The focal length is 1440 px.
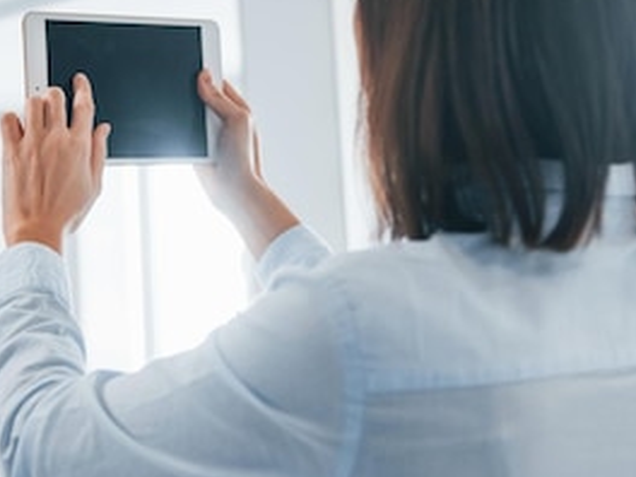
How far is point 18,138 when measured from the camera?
0.98 metres

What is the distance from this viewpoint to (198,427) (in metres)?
0.77

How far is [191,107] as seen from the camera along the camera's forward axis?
1103mm

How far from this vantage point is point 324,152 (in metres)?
3.77

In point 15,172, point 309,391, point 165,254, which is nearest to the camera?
point 309,391

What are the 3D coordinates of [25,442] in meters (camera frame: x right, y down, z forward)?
(-0.17, 0.12, 0.81)

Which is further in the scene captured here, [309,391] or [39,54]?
[39,54]

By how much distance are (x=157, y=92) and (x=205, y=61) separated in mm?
51

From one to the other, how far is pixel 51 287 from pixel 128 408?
140mm

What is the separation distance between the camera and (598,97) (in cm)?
85

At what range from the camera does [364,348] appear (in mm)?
762

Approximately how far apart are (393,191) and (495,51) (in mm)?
99

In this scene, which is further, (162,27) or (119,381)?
(162,27)

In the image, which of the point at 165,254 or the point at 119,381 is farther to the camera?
the point at 165,254

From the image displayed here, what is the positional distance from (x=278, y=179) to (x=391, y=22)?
119 inches

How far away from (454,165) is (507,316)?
0.30 ft

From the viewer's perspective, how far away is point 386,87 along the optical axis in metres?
0.85

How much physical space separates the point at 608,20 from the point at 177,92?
361 millimetres

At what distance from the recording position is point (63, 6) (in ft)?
15.4

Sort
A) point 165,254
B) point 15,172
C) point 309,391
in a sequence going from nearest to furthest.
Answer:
1. point 309,391
2. point 15,172
3. point 165,254

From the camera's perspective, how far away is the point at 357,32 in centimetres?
90

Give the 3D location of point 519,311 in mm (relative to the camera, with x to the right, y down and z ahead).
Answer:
(111, 40, 818)

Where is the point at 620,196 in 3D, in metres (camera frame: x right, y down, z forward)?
(0.18, -0.03, 0.88)
